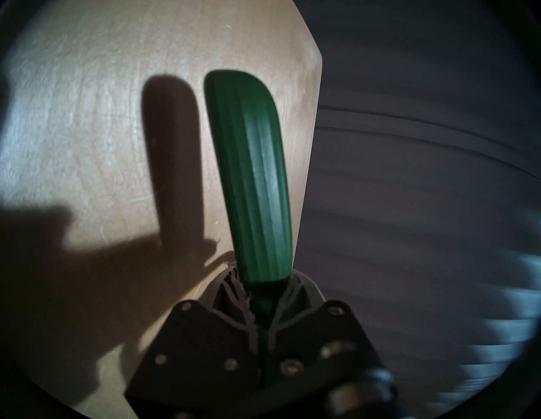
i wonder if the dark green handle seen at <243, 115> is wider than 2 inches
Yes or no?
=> no
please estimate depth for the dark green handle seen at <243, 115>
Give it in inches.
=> about 2.7 inches
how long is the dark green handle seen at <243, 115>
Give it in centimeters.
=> about 8.6 centimeters
